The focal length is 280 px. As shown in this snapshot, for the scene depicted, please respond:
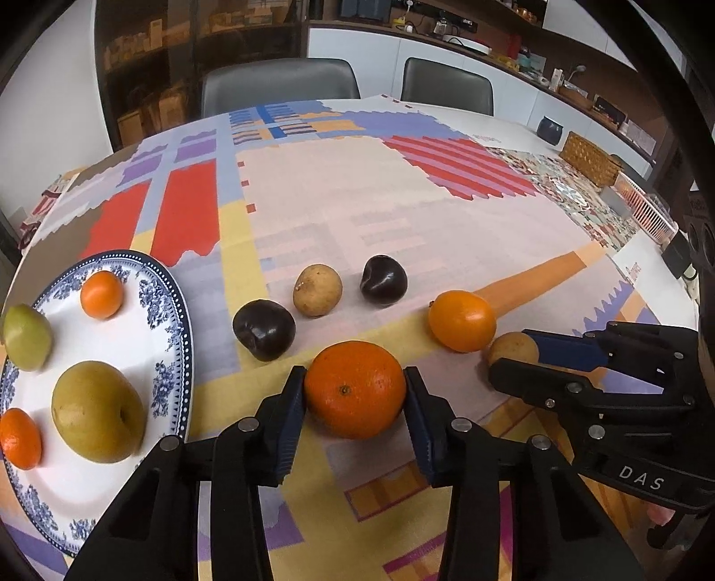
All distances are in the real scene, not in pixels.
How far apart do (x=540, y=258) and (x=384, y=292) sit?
174mm

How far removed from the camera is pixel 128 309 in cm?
13.2

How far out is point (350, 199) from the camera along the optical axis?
225mm

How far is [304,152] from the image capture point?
281 mm

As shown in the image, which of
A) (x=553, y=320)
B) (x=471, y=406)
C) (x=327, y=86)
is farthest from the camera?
(x=327, y=86)

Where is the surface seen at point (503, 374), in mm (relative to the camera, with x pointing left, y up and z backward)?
(-74, -35, -120)

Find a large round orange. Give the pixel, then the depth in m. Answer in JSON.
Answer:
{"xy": [355, 388], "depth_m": 0.096}

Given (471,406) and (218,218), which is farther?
(218,218)

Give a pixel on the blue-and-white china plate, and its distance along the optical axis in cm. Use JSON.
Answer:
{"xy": [176, 313], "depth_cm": 12.8}

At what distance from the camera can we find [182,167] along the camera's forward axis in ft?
0.840

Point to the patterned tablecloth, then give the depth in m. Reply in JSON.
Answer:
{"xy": [357, 201], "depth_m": 0.225}

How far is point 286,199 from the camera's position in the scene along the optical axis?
0.218m

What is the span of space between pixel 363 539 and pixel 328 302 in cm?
11.7

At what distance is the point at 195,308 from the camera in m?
0.146

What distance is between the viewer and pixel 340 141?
1.029 ft

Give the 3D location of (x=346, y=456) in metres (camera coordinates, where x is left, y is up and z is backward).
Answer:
(0.004, -0.068, -0.110)

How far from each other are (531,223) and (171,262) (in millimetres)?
341

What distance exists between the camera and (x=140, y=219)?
7.68 inches

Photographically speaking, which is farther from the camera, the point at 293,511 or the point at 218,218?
the point at 218,218

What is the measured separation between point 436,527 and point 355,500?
0.134 feet
